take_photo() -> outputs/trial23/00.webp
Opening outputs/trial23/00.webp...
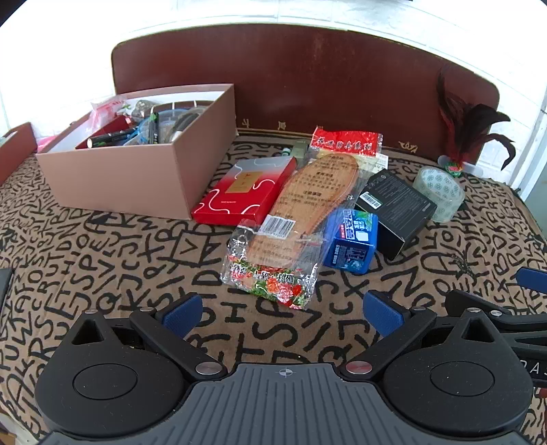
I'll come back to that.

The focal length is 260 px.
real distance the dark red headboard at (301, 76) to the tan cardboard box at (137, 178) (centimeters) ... 33
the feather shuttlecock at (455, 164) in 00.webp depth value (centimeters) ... 43
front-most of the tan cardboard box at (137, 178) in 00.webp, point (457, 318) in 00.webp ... point (457, 318) in 00.webp
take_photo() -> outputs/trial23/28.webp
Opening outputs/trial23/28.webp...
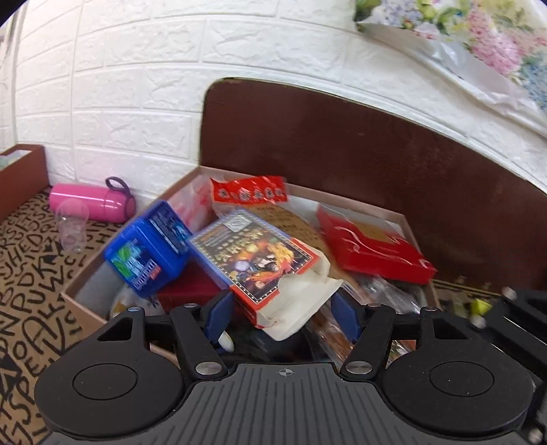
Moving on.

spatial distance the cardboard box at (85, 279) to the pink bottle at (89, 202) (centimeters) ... 28
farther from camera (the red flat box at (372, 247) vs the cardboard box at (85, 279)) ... red flat box
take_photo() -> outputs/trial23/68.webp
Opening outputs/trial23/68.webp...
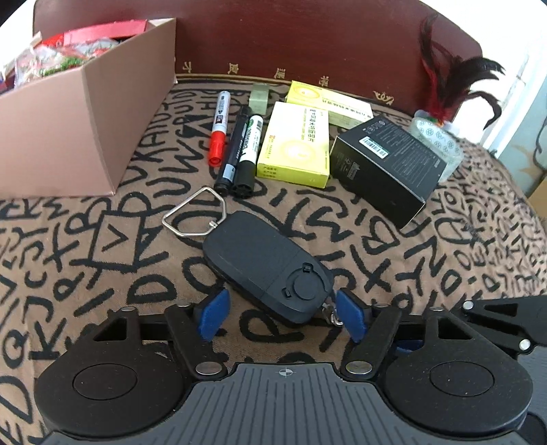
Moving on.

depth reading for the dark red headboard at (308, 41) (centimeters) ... 31
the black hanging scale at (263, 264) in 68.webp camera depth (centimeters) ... 15
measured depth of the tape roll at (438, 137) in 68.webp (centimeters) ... 31
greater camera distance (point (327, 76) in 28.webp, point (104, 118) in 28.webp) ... point (104, 118) in 28.webp
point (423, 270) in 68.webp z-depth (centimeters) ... 20
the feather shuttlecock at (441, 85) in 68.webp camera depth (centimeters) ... 34
